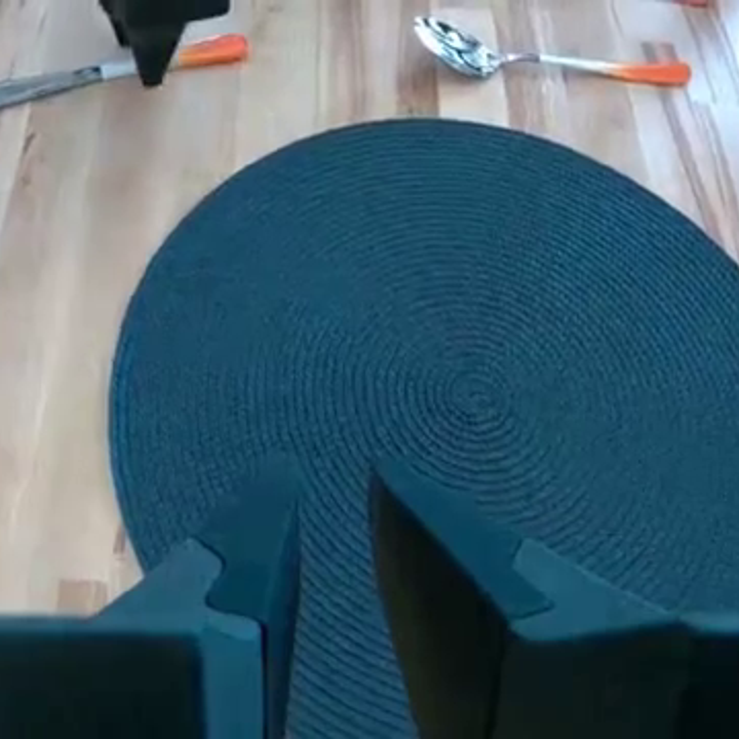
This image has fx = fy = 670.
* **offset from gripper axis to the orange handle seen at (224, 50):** Left by 5.1 centimetres, up by 10.9 centimetres
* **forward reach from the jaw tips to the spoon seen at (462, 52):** 40.7 centimetres
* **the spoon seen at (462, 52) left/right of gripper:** Right
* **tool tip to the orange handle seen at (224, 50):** 41.5 centimetres
